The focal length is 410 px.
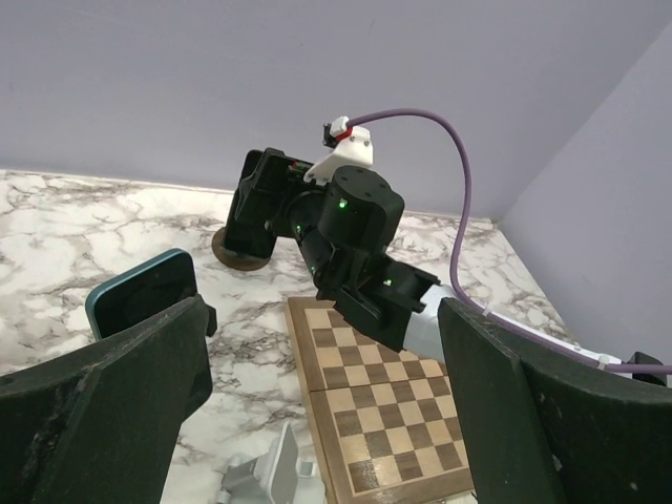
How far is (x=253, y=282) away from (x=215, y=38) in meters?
0.339

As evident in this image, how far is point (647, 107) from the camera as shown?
0.749m

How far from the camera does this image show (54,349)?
0.446 metres

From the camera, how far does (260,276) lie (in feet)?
2.046

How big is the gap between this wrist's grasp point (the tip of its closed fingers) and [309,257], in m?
0.280

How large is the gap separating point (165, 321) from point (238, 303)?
472 millimetres

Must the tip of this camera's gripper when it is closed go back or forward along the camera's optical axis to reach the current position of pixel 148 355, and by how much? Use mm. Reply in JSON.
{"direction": "back", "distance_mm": 45}

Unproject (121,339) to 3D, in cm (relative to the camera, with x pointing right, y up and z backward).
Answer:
(-5.4, -2.0, -10.1)

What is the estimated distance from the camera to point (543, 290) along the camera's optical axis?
3.034ft

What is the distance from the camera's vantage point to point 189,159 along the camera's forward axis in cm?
66.8

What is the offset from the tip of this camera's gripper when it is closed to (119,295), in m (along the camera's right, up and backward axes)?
(-0.118, -0.003, -0.082)

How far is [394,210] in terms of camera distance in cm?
37.0

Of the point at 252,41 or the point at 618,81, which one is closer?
the point at 252,41

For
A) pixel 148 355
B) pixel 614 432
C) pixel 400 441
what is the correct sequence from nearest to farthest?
pixel 614 432, pixel 148 355, pixel 400 441

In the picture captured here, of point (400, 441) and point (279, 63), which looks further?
point (279, 63)

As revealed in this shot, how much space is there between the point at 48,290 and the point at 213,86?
0.347m

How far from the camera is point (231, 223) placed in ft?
1.872

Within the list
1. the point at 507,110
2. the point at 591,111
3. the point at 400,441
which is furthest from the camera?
the point at 591,111

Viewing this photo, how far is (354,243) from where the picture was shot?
1.261ft

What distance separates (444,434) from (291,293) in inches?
11.35

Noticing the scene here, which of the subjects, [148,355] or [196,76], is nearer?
[148,355]

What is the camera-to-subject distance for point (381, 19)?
58.4 centimetres

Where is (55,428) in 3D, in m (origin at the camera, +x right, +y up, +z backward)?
(-0.049, -0.029, -0.070)

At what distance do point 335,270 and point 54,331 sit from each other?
0.329 metres

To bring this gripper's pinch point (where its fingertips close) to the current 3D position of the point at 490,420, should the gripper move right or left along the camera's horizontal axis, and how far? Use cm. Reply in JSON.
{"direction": "right", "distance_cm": 4.4}

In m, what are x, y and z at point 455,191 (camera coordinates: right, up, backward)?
(0.257, 0.144, -0.908)

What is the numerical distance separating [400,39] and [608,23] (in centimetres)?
38.1
